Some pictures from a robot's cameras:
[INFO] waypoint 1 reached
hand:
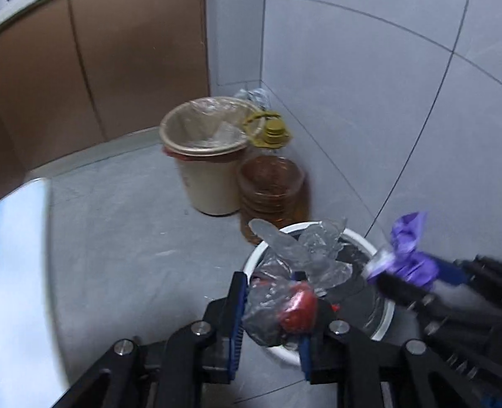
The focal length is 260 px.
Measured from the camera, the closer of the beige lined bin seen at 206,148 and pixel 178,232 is the beige lined bin seen at 206,148.
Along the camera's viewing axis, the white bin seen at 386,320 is 31.6 cm out.
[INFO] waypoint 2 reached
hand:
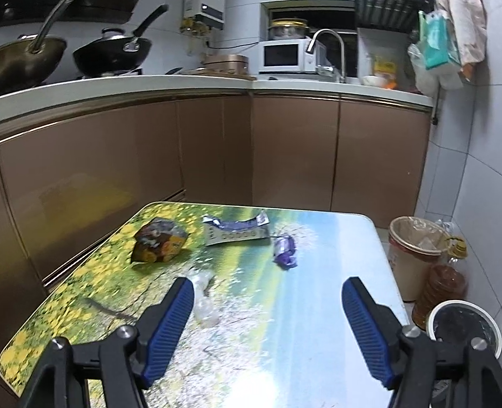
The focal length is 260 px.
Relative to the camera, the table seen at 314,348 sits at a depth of 26.8 cm.
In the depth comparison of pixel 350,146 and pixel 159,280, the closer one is pixel 159,280.
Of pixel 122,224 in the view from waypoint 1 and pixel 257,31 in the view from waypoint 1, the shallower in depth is pixel 257,31 in the view from waypoint 1.
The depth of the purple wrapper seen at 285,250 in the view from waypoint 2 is 42.6 cm.
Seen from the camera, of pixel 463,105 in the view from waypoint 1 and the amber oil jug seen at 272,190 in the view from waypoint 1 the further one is the amber oil jug seen at 272,190 in the view from waypoint 1.
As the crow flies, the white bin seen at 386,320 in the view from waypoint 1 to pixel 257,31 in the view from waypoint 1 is 77.6 cm.
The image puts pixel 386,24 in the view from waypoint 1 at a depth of 24.3 cm.
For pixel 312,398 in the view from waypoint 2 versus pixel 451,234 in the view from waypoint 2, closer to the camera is pixel 312,398 in the view from waypoint 2.
